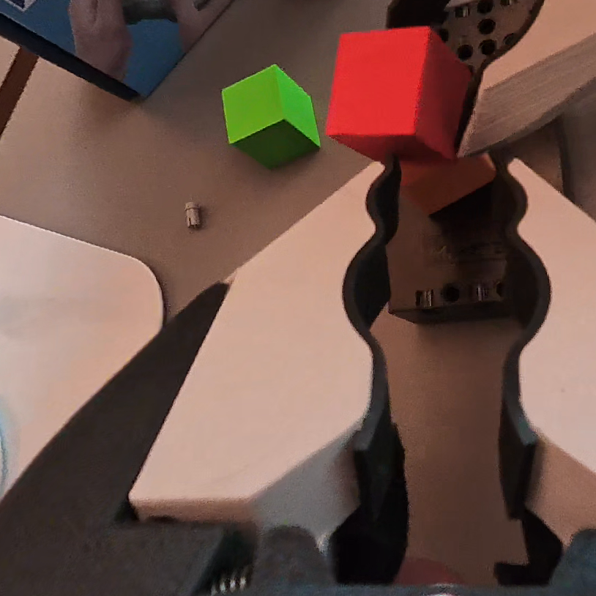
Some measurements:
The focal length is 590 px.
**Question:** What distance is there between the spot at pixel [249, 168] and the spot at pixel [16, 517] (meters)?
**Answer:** 0.193 meters

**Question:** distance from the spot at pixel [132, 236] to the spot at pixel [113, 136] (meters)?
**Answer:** 0.055 meters

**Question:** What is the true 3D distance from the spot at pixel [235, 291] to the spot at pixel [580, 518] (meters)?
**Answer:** 0.059 meters

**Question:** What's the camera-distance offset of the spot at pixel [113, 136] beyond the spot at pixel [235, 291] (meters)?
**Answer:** 0.202 meters

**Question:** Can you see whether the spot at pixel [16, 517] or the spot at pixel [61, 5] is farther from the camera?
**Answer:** The spot at pixel [61, 5]

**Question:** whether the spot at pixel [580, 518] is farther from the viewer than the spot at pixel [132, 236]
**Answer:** No

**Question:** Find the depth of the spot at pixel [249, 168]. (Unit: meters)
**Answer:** 0.252 meters

